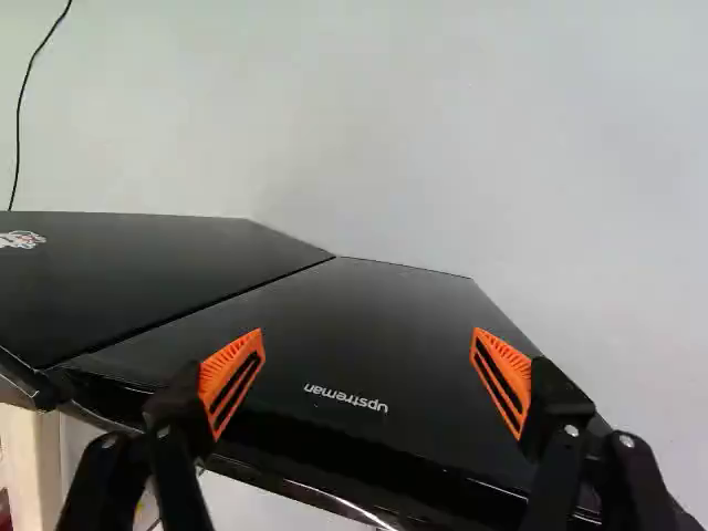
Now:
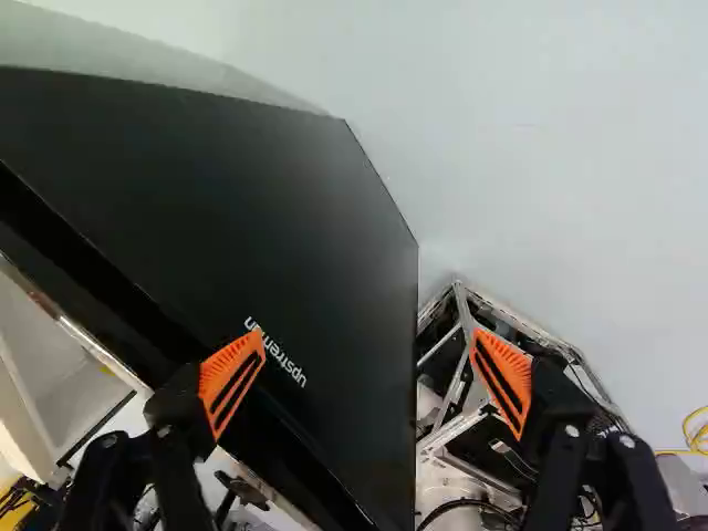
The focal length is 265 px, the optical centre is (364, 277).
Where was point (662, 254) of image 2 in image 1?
[649, 362]
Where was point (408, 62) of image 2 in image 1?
[393, 218]
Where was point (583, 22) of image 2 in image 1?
[524, 186]
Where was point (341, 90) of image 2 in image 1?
[342, 237]
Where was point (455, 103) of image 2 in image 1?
[433, 244]
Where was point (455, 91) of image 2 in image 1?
[431, 236]
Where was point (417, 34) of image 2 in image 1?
[398, 201]
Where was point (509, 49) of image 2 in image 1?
[469, 207]
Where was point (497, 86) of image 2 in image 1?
[464, 232]
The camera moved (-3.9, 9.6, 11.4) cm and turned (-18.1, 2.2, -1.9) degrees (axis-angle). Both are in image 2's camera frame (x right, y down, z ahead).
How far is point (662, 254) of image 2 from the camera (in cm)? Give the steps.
In image 1: (649, 362)
Lens distortion: too large to triangulate
Estimated depth ≈ 78.2 cm
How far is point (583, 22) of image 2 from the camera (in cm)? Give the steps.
In image 1: (524, 186)
Lens distortion: too large to triangulate
Estimated depth ≈ 59.5 cm
